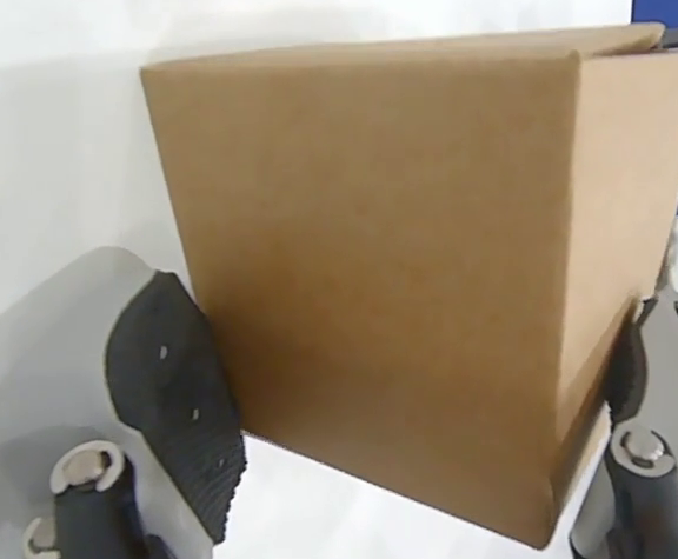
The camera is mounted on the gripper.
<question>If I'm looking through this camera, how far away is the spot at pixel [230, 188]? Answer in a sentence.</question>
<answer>From where the picture was taken, the spot at pixel [230, 188] is about 10.7 centimetres away.</answer>
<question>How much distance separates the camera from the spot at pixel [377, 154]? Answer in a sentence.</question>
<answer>The spot at pixel [377, 154] lies at roughly 8.7 centimetres from the camera.</answer>
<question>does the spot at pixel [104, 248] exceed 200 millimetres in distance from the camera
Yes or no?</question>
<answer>no</answer>
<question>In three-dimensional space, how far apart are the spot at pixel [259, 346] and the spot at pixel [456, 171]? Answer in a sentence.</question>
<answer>The Euclidean distance from the spot at pixel [259, 346] to the spot at pixel [456, 171] measures 6.0 centimetres.</answer>
